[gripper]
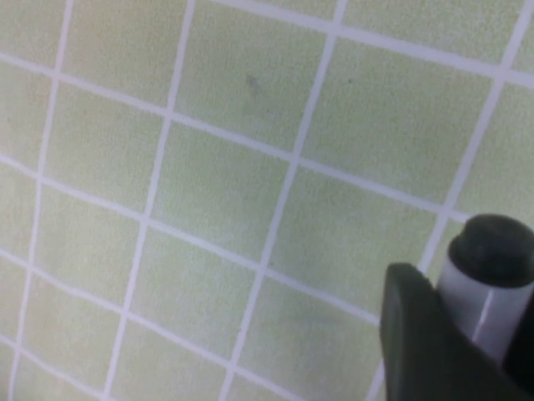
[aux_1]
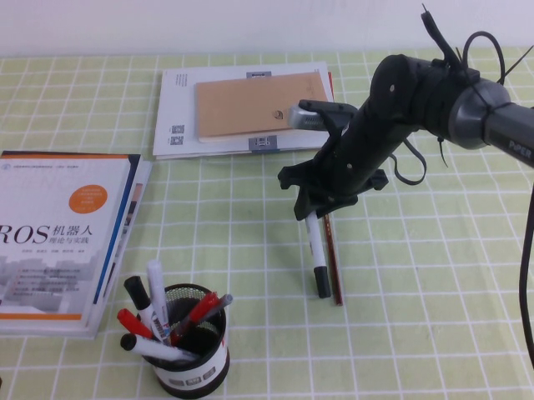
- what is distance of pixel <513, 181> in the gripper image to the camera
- 14.5 cm.
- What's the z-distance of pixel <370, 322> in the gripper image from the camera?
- 16.8 cm.
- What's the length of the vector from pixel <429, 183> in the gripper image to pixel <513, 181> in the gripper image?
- 2.3 cm.
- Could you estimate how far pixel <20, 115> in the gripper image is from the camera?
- 20.6 cm.
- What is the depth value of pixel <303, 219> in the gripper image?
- 17.0 cm.
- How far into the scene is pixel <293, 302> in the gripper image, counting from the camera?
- 17.7 cm.
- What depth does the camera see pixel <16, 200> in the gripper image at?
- 21.6 cm.
